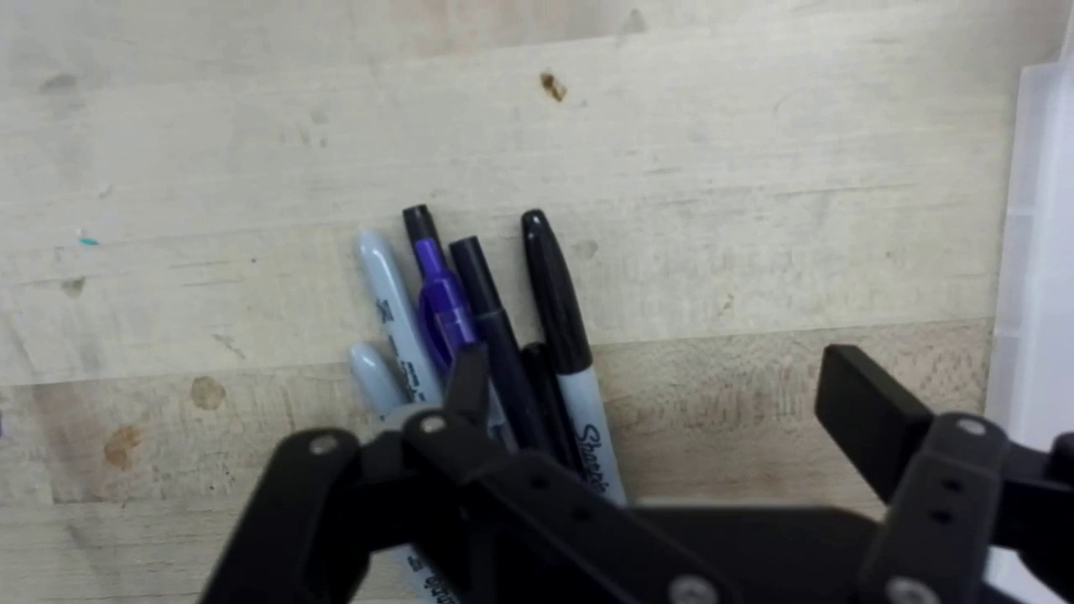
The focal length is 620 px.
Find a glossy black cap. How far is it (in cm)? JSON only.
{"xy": [550, 275], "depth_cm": 18.3}
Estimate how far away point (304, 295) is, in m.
0.200
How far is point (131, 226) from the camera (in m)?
0.198
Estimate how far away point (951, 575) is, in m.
0.072
